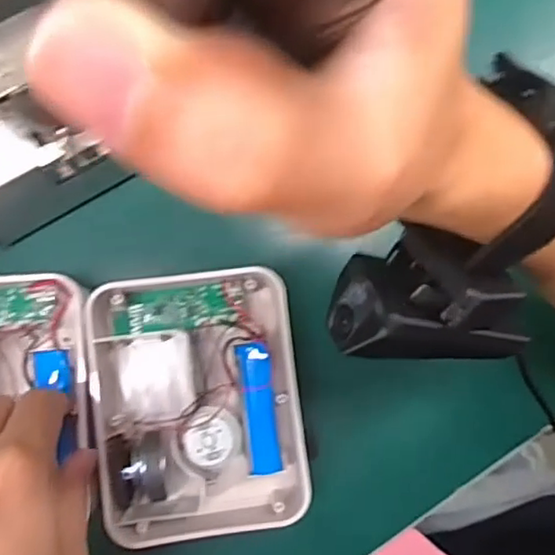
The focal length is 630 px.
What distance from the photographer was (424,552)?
40.8 cm

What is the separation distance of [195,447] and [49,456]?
86 mm

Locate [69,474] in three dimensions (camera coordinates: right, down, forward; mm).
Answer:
(-91, 86, 272)

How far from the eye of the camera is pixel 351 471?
0.354m

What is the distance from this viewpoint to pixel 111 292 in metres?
0.315

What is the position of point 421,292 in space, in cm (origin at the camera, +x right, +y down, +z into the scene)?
(4.6, 0.5, 20.3)

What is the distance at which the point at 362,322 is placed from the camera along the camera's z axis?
0.675 ft

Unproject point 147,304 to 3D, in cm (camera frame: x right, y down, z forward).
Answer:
(-6.9, 1.5, 33.4)

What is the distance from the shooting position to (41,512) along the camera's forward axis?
0.222 metres

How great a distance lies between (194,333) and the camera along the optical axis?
334 millimetres

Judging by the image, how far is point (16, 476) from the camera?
0.222m

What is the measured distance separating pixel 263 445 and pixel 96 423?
0.276 feet

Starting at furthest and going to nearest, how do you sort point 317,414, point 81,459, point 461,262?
point 317,414, point 81,459, point 461,262

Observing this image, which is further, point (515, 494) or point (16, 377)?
point (515, 494)

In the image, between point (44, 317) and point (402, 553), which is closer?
point (44, 317)

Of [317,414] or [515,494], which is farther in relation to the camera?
[515,494]

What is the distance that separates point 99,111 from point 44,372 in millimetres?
266

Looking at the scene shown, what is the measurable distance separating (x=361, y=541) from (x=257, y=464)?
85 millimetres

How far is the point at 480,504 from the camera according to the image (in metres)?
0.426

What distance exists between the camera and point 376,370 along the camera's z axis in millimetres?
361

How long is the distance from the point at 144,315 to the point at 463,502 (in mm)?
255

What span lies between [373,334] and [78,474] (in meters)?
0.158

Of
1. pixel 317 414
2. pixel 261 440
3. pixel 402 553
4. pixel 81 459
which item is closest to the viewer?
pixel 81 459
